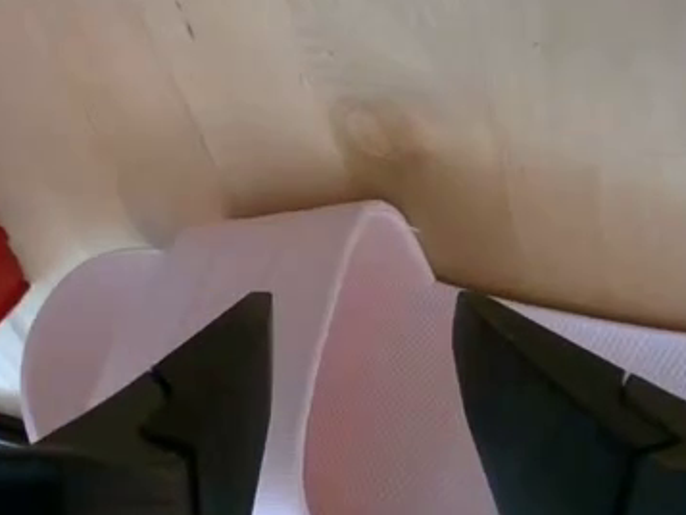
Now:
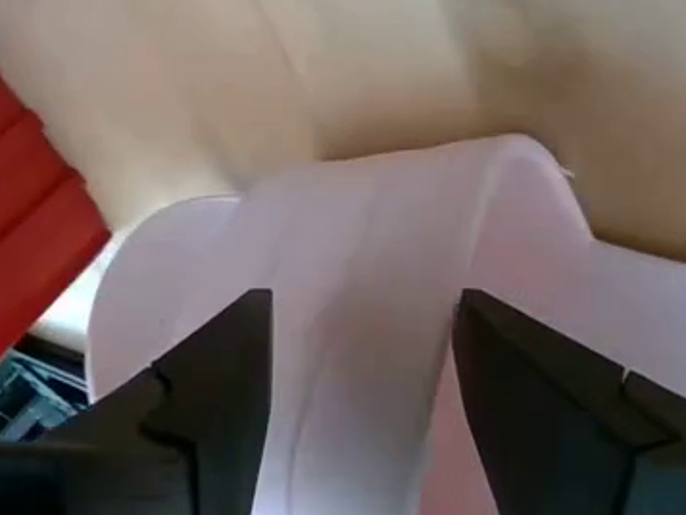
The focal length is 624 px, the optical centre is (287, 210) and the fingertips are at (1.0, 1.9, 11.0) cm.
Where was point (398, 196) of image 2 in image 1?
[296, 246]
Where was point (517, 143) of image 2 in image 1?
[377, 206]
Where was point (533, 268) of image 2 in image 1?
[389, 303]
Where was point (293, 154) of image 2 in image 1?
[202, 213]
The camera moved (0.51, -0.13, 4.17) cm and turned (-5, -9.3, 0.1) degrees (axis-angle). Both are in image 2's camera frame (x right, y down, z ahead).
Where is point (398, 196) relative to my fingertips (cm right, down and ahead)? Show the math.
Match in image 1: (296, 246)
Lens distortion: small
Corrected for the turn = (296, 246) rotated by (5, 9.3, -0.1) degrees = (398, 191)
Parallax in y = 191 - 196 = -5 px, too small to triangulate
Depth ≈ 12.6 cm
Right of the camera = (x - centre x) × depth / focal length = (398 - 287) × 12.6 / 624 = 2.2 cm
Down from the camera = (y - centre y) × depth / focal length = (196 - 210) × 12.6 / 624 = -0.3 cm
From the fingertips = (right, down, depth) - fingertips = (2.2, -0.3, 12.6) - (1.0, 1.9, 11.0) = (1.2, -2.2, 1.6) cm
Between the fingers? no
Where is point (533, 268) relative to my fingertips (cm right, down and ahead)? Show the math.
Match in image 1: (389, 303)
Lens distortion: small
Corrected for the turn = (389, 303) rotated by (5, 9.3, -0.1) degrees = (495, 250)
Parallax in x = 495 - 533 = -38 px
Pixels from centre = 495 - 287 = 208 px
Depth = (focal length × move right - pixels from centre × move ahead) / parallax = (624 × 0.51 - 208 × 4.17) / (-38) = (318.24 - 867.36) / (-38) = -549.12 / (-38) = 14.5 cm
Right of the camera = (x - centre x) × depth / focal length = (533 - 287) × 14.5 / 624 = 5.7 cm
Down from the camera = (y - centre y) × depth / focal length = (268 - 210) × 14.5 / 624 = 1.3 cm
From the fingertips = (right, down, depth) - fingertips = (5.7, 1.3, 14.5) - (1.0, 1.9, 11.0) = (4.7, -0.6, 3.5) cm
Between the fingers? no
